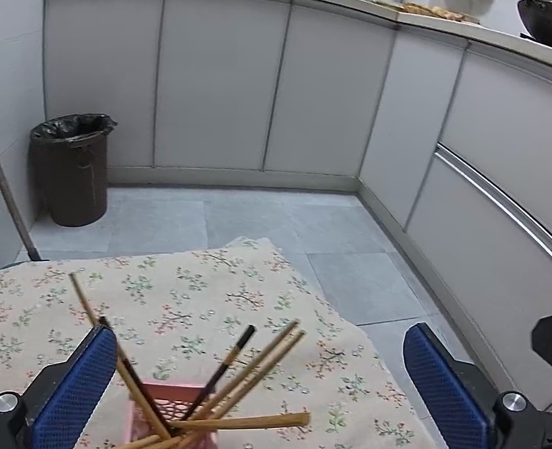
Please tell me whether the surface at column 285, row 49 or the surface at column 118, row 332 is farther from the camera.

surface at column 285, row 49

Under 50 inches from the camera, the surface at column 512, row 335? Yes or no?

Yes.

Say how far the surface at column 118, row 332 is from the surface at column 320, row 153. (Unit: inches) Roughly is fine. Number only.

43

Work out how far the surface at column 212, row 169 is from the camera's viewpoint. (Unit: inches) Roughly is fine. Number only.

51

Which has the larger depth value, the surface at column 118, row 39 or the surface at column 219, row 88?

surface at column 219, row 88

how far away is the surface at column 320, row 153 from the camera in this shot
(Unit: inches) Roughly is fine. Number only.

53

If you stretched a string from the surface at column 512, row 335 straight to the surface at column 285, row 49, how long would it be? (Unit: inches) Roughly is fine. Number only.

42

